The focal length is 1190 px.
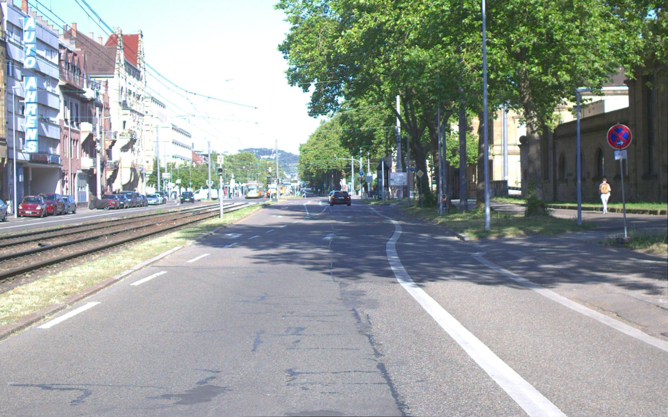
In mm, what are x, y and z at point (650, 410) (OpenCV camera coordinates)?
(2305, 1479, 8609)

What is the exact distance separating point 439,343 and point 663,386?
284 centimetres

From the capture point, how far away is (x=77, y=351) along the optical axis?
1110cm

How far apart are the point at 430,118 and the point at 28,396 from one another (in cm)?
6422

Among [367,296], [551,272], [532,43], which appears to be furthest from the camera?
[532,43]

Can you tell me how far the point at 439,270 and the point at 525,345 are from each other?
438 inches

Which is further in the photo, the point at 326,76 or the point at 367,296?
the point at 326,76

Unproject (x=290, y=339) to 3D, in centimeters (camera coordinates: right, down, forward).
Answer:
(-42, 139, 1227)

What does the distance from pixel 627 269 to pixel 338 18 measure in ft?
170

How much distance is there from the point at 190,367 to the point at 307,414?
2.39m

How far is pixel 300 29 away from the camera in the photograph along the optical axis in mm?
73149

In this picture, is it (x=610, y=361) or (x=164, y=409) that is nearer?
(x=164, y=409)

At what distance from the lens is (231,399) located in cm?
878

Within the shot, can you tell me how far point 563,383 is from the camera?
959 cm

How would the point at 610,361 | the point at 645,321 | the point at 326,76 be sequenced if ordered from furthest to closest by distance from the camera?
the point at 326,76, the point at 645,321, the point at 610,361

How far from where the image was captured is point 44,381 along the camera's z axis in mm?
9455

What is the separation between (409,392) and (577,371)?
196 cm

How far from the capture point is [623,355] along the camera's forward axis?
11502mm

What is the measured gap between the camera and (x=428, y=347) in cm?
1167

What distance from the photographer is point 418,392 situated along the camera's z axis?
905 centimetres

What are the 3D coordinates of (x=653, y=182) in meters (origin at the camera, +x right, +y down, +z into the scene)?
(17.12, -1.13, 63.41)

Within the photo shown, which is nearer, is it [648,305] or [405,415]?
[405,415]

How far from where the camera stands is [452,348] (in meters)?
11.6
